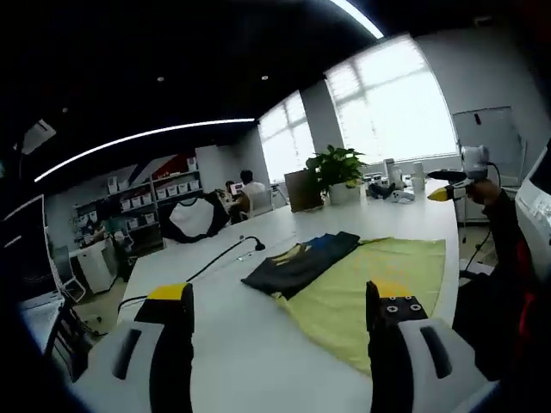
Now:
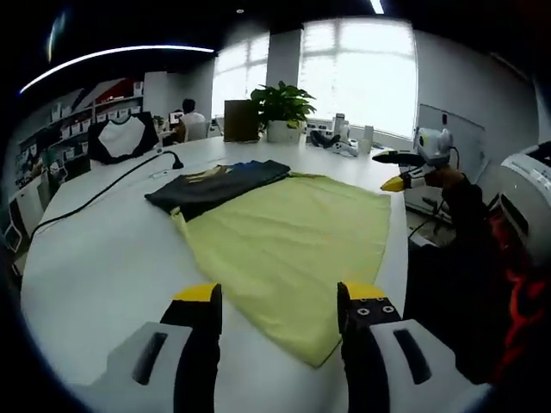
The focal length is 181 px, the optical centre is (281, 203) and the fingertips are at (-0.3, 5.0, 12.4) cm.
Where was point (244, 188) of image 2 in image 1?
[327, 265]
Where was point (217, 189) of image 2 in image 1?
[304, 270]
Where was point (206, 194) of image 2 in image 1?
[297, 276]
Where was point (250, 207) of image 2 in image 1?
[335, 282]
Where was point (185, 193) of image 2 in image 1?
[278, 276]
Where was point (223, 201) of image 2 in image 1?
[312, 280]
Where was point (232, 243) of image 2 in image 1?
[327, 314]
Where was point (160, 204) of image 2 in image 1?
[261, 288]
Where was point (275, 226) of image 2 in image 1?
[357, 295]
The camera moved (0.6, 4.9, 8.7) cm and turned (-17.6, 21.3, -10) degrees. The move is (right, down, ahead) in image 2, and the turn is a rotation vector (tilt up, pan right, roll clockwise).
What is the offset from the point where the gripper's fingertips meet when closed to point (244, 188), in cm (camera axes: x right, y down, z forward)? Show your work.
Match in image 1: (327, 265)
Lens distortion: too large to triangulate
Depth: about 33.9 cm
Right of the camera = (x - centre x) * depth / focal length = (244 - 281) * 33.9 / 181 = -6.9 cm
Down from the camera = (y - centre y) * depth / focal length = (188 - 203) * 33.9 / 181 = -2.8 cm
Offset = (right, down, depth) - fingertips = (-6.9, -2.8, 33.9) - (-0.3, 5.0, 12.4) = (-6.6, -7.8, 21.5) cm
Between the fingers? no
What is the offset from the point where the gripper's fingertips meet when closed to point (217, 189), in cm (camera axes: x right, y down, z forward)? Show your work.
Match in image 1: (304, 270)
Lens distortion: too large to triangulate
Depth: about 32.6 cm
Right of the camera: about -12.2 cm
Down from the camera: about -2.7 cm
Offset = (right, down, depth) - fingertips = (-12.2, -2.7, 32.6) - (-0.3, 5.0, 12.4) = (-11.9, -7.7, 20.2) cm
Between the fingers? no
